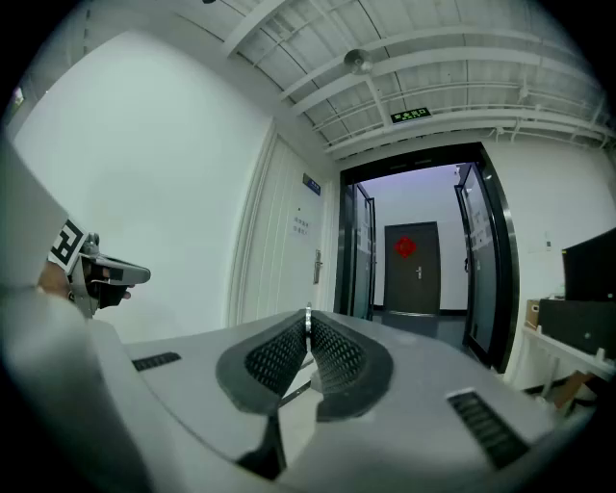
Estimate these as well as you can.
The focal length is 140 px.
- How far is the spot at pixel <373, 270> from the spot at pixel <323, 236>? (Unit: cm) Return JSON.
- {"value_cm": 120.2}
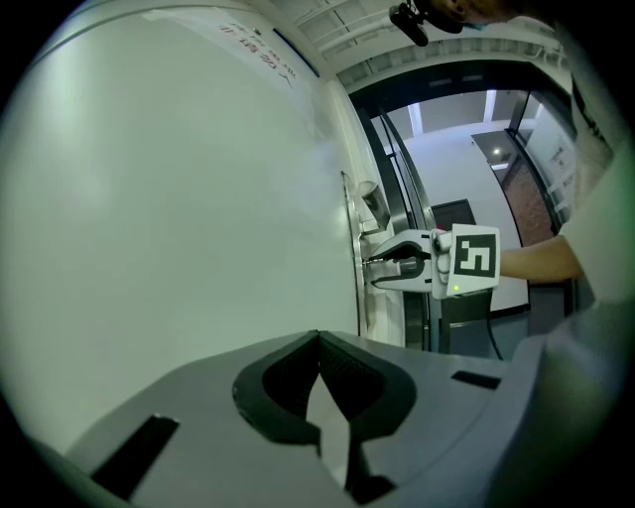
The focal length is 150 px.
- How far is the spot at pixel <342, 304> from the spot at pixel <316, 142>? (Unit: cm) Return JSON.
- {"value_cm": 26.7}
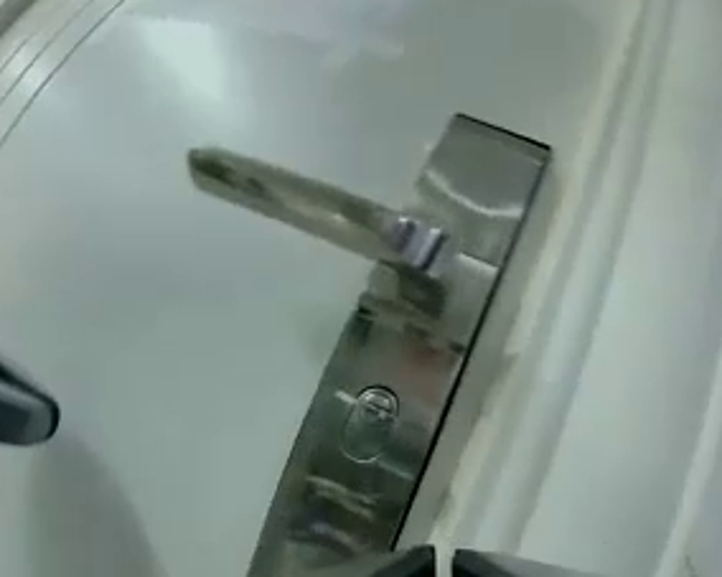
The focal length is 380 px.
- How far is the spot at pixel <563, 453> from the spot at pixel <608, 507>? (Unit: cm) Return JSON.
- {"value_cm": 3.1}
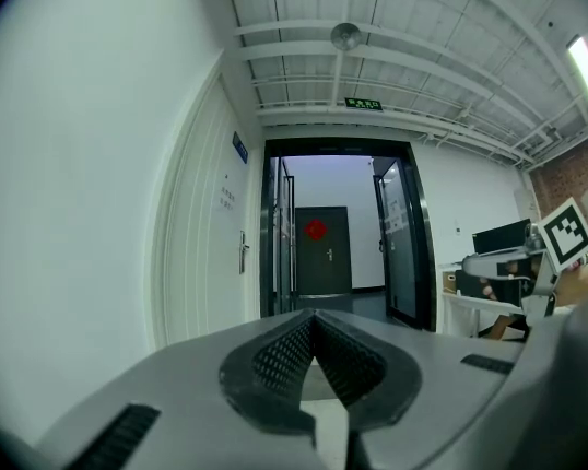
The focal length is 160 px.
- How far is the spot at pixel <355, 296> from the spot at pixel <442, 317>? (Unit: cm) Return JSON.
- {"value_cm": 245.9}
